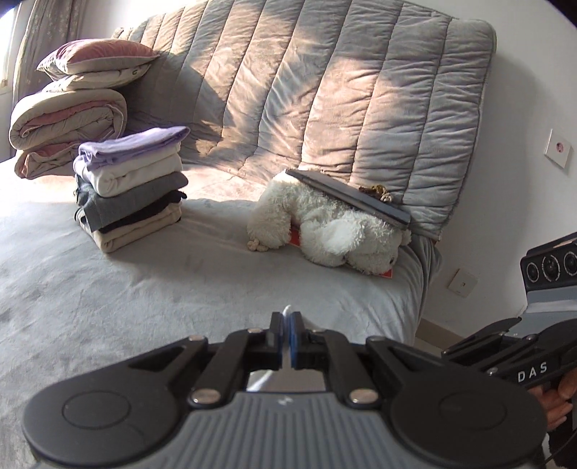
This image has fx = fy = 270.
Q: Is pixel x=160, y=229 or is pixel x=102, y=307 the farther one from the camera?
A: pixel x=160, y=229
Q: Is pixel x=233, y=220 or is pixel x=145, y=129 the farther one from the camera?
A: pixel x=145, y=129
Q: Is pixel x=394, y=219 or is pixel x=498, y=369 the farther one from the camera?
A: pixel x=394, y=219
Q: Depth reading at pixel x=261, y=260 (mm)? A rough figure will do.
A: 456
